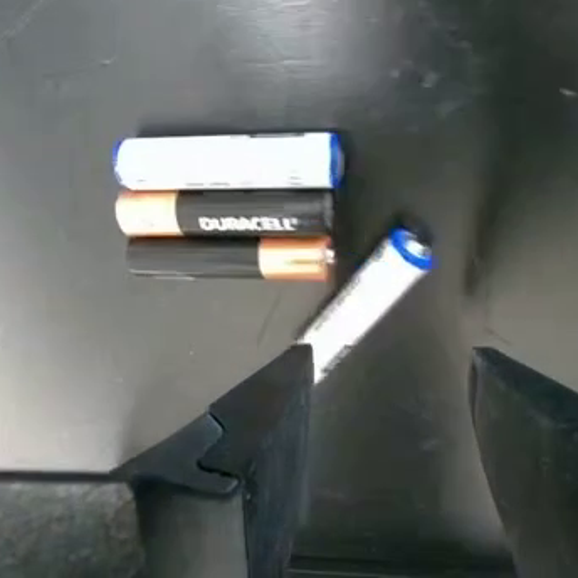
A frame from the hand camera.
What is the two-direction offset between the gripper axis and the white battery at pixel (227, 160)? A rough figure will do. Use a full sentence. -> Centering the claw on the white battery at pixel (227, 160) means moving it 0.03 m left and 0.04 m up.
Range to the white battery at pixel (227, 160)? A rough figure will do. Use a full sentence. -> The photo places the white battery at pixel (227, 160) at a depth of 0.10 m.
